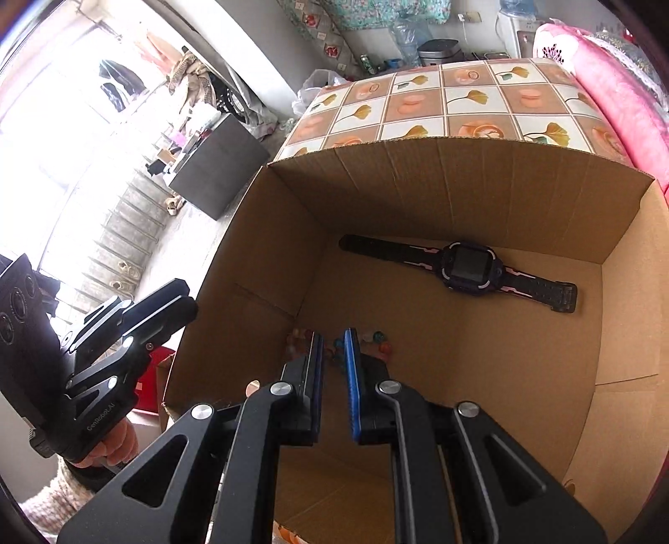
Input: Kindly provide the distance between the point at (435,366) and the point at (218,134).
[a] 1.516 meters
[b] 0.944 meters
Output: [a] 1.516 meters
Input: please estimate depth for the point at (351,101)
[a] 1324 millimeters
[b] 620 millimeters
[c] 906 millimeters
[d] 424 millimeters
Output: [d] 424 millimeters
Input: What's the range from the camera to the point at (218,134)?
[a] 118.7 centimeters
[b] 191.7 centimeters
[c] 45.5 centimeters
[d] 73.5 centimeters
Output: [a] 118.7 centimeters
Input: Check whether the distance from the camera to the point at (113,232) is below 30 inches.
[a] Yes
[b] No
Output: [b] No
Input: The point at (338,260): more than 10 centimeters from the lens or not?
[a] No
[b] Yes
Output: [b] Yes
